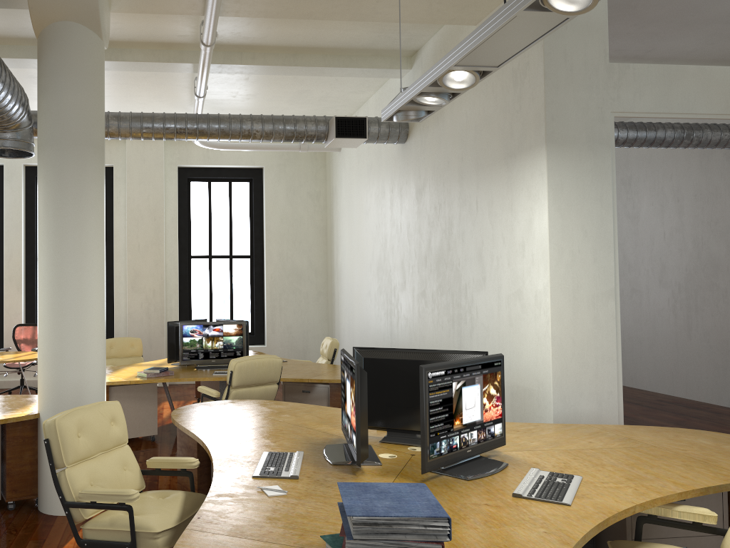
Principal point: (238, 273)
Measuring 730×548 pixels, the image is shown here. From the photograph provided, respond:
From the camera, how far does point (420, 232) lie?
289 inches

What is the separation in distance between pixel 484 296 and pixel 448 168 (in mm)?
1509

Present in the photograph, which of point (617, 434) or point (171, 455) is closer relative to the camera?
point (617, 434)

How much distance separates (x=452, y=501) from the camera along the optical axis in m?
2.71

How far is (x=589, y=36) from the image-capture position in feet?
16.2

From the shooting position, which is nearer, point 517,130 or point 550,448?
point 550,448

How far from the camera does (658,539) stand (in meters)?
3.25

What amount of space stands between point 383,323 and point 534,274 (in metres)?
3.67

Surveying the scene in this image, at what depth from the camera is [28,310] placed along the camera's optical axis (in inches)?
446

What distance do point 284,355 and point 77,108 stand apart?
7630 mm

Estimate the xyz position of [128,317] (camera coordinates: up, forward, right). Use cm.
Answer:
(-76, 1109, -193)

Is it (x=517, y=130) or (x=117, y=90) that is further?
(x=117, y=90)

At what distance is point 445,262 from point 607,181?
1.97m

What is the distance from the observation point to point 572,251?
4881 mm

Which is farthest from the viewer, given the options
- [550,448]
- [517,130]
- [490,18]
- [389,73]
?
[389,73]

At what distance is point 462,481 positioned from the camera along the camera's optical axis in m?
2.99

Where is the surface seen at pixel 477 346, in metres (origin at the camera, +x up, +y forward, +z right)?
(-0.69, 5.99, 2.27)

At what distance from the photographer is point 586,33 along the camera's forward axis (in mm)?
4943

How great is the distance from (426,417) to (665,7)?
19.0 ft

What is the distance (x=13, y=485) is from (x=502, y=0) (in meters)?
5.66

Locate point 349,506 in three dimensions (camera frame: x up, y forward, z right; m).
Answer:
(-0.74, 2.00, 0.35)

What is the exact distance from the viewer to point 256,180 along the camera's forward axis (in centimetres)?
1184

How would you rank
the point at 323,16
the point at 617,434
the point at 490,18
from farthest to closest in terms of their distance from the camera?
the point at 323,16 > the point at 617,434 > the point at 490,18
